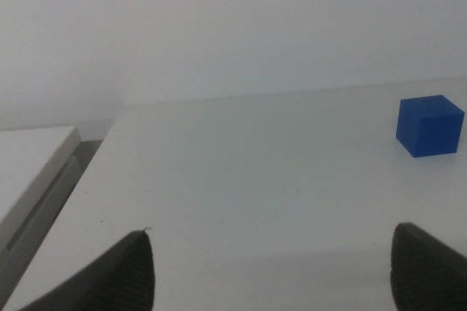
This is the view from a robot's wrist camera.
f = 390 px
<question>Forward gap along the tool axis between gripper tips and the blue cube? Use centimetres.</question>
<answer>29.4</answer>
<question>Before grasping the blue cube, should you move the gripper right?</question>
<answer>Yes</answer>
